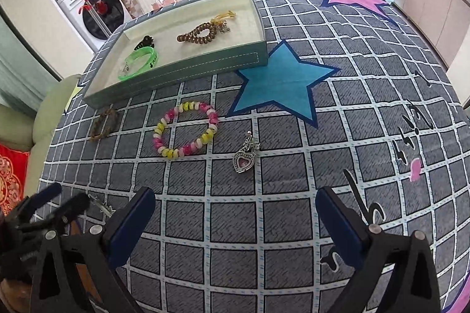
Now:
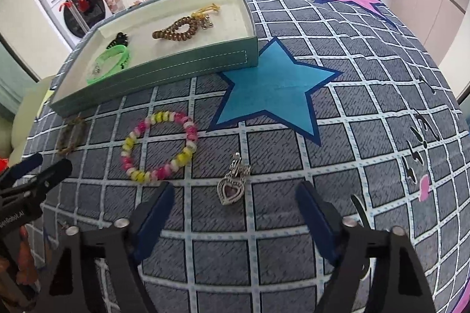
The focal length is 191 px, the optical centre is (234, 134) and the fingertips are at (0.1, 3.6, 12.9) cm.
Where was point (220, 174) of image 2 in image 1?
[236, 150]
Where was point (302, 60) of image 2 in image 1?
[305, 59]
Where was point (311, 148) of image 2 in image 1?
[310, 130]
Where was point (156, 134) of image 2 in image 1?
[183, 120]
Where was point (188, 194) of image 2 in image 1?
[209, 166]
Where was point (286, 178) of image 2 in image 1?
[288, 153]
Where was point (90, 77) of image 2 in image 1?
[121, 74]
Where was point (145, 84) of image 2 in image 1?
[173, 80]
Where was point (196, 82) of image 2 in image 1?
[216, 79]
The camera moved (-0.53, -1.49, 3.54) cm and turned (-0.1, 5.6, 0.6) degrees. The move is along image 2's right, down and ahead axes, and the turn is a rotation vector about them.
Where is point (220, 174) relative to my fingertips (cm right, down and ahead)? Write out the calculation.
In image 1: (236, 150)
Lens distortion: small
Without the rotation = (236, 150) rotated by (0.1, -5.6, -0.6) degrees = (217, 150)
Parallax in y = 150 - 174 = -24 px
Pixels from centre = 150 - 134 = 16 px
Depth = (focal length × move down - pixels from centre × move ahead) / parallax = (191 × (-1.49) - 16 × 3.54) / (-24) = (-284.59 - 56.64) / (-24) = -341.23 / (-24) = 14.2 cm
Right of the camera = (x - centre x) × depth / focal length = (220 - 234) × 14.2 / 191 = -1.0 cm
Down from the camera = (y - centre y) × depth / focal length = (174 - 134) × 14.2 / 191 = 3.0 cm
From the fingertips = (right, down, depth) - fingertips = (-1.0, 3.0, 14.2) - (0.1, 3.6, 12.9) = (-1.1, -0.6, 1.3) cm
Between the fingers? maybe
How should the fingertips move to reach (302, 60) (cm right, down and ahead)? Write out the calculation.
In image 1: (305, 59)
Lens distortion: too large to triangulate
Depth ≈ 17.6 cm
Right of the camera ≈ 6.9 cm
Down from the camera ≈ -7.6 cm
From the fingertips = (right, down, depth) - fingertips = (6.9, -7.6, 17.6) - (0.1, 3.6, 12.9) = (6.8, -11.2, 4.7) cm
Between the fingers? no
